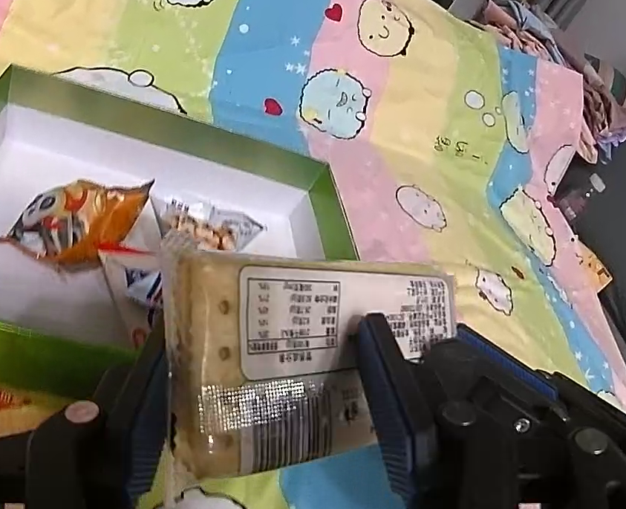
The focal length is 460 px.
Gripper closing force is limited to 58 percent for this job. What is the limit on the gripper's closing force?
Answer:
58 percent
For the cracker pack seen at (306, 320) and the surface at (56, 426), which is farther from the camera? Tell me briefly.
Answer:
It's the cracker pack seen at (306, 320).
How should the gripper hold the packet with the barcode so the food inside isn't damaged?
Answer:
Gently, without squeezing hard.
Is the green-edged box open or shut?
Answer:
The green-edged box is open.
Am I right that the surface at (245, 321) is closer to the camera than the orange snack bag seen at (75, 224), or not? Yes or no?
Answer:
Yes.
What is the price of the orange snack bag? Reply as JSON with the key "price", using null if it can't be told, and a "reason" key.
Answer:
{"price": null, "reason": "The photo doesn't show what the bag cost."}
